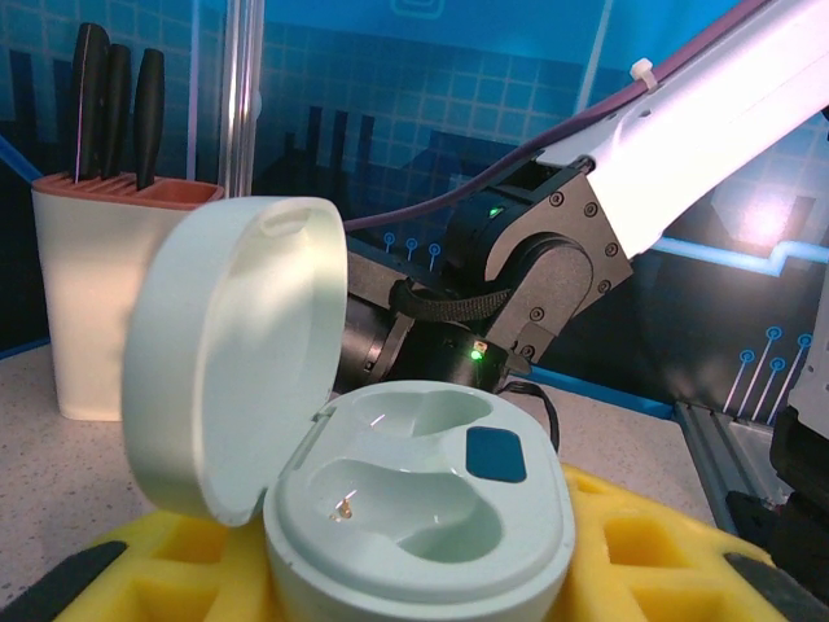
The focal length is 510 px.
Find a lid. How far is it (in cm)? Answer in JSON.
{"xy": [231, 357], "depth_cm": 7.2}
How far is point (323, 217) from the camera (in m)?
0.086
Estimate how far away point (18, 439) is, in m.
0.404
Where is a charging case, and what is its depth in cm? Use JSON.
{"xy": [409, 499], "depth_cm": 6.9}
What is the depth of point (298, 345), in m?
0.094
